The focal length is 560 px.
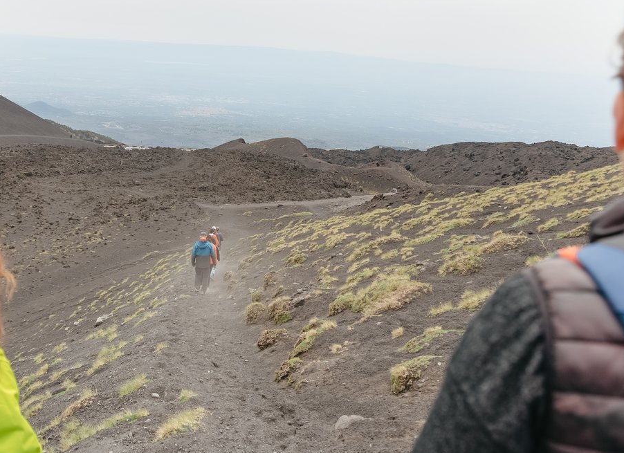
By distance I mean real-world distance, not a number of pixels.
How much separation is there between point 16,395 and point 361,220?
20.7m

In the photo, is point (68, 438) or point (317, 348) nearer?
point (68, 438)

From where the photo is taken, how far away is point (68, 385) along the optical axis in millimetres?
9399

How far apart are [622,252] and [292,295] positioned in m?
11.5

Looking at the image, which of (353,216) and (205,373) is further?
(353,216)

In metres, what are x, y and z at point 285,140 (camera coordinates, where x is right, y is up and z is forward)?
(-3.20, 10.01, 65.96)

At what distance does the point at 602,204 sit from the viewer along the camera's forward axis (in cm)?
1612

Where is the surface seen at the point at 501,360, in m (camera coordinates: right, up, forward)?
(0.39, -0.28, 1.19)

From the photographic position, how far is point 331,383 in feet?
25.5

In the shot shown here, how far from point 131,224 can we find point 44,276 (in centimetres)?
869

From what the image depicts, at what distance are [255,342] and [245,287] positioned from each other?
4761mm

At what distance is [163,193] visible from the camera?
38592 millimetres

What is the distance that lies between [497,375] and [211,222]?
30359 mm

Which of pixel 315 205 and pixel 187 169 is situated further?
pixel 187 169

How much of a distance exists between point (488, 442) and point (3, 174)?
1750 inches

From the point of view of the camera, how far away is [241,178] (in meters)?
44.2

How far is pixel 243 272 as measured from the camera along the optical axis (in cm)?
1735

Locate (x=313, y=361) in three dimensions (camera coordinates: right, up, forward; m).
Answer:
(0.01, -2.05, 8.55)

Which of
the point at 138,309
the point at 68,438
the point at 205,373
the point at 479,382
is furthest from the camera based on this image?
the point at 138,309

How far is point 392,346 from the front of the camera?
841 cm

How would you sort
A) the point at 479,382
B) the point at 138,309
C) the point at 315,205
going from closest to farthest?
1. the point at 479,382
2. the point at 138,309
3. the point at 315,205

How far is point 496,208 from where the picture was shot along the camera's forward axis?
1896cm

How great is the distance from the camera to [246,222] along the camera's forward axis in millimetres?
30666
